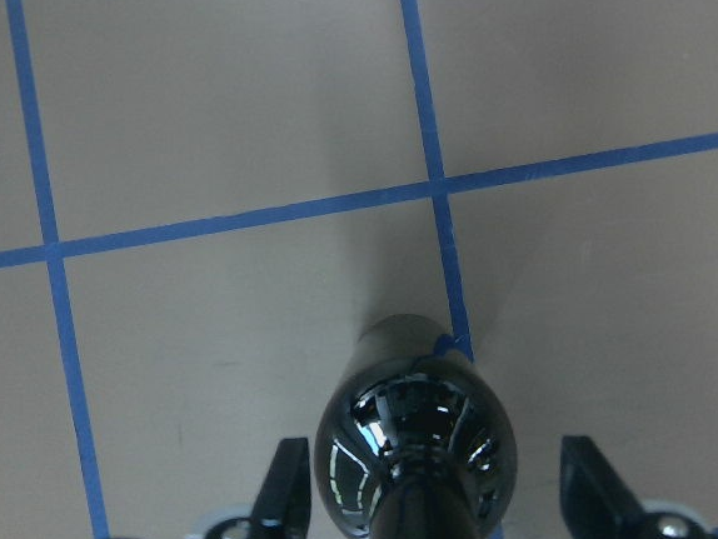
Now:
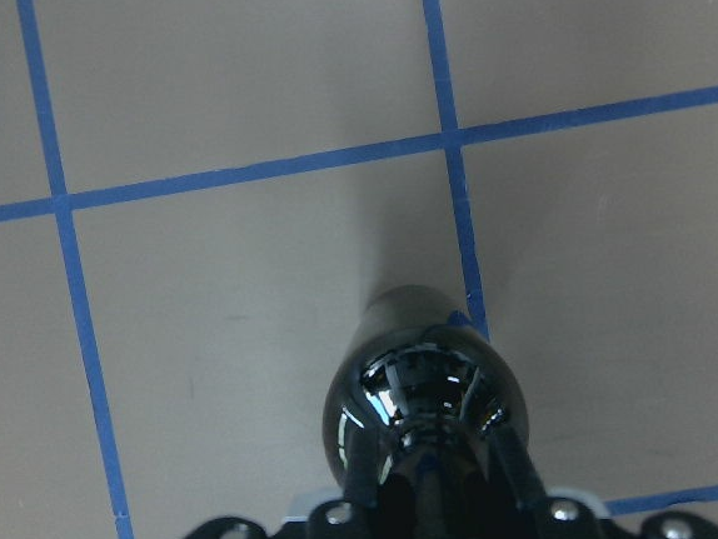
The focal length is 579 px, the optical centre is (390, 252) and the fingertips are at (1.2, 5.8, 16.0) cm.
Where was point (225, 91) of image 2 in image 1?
[217, 143]
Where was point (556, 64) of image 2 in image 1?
[537, 116]
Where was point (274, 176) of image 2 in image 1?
[265, 224]
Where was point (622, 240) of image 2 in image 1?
[606, 285]
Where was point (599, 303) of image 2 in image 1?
[585, 346]
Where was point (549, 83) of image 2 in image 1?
[532, 134]
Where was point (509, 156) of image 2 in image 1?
[494, 204]
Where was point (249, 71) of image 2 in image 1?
[240, 124]
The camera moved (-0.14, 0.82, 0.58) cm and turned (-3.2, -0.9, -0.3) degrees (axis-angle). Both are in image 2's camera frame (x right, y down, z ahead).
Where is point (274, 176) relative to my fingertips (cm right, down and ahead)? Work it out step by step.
Same point in image 1: (265, 224)
Lens distortion: small
Without the rotation = (265, 224) rotated by (3.2, 0.9, 0.3) degrees = (274, 191)
Parallax in y = 191 - 176 = 15 px
Pixels from centre = 191 - 252 = -61 px
Depth = (focal length * move down - pixels from centre * move ahead) / parallax = (579 * 0.82 - (-61) * 0.58) / 15 = (474.78 - (-35.38)) / 15 = 510.16 / 15 = 34.0 cm
Right of the camera = (x - centre x) * depth / focal length = (274 - 390) * 34.0 / 579 = -6.8 cm
Down from the camera = (y - centre y) * depth / focal length = (176 - 252) * 34.0 / 579 = -4.5 cm
From the fingertips = (right, down, depth) - fingertips = (-6.8, -4.5, 34.0) - (1.2, 5.8, 16.0) = (-8.0, -10.3, 18.0) cm
Is that point where the fingertips would close? no
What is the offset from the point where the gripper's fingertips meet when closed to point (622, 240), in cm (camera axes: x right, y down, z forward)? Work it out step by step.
Same point in image 1: (606, 285)
Lens distortion: small
Without the rotation = (606, 285) rotated by (3.2, 0.9, 0.3) degrees = (616, 254)
Parallax in y = 254 - 240 = 14 px
Pixels from centre = 254 - 252 = 2 px
Depth = (focal length * move down - pixels from centre * move ahead) / parallax = (579 * 0.82 - 2 * 0.58) / 14 = (474.78 - 1.16) / 14 = 473.62 / 14 = 33.8 cm
Right of the camera = (x - centre x) * depth / focal length = (622 - 390) * 33.8 / 579 = 13.5 cm
Down from the camera = (y - centre y) * depth / focal length = (240 - 252) * 33.8 / 579 = -0.7 cm
From the fingertips = (right, down, depth) - fingertips = (13.5, -0.7, 33.8) - (1.2, 5.8, 16.0) = (12.3, -6.5, 17.8) cm
Is that point where the fingertips would close? no
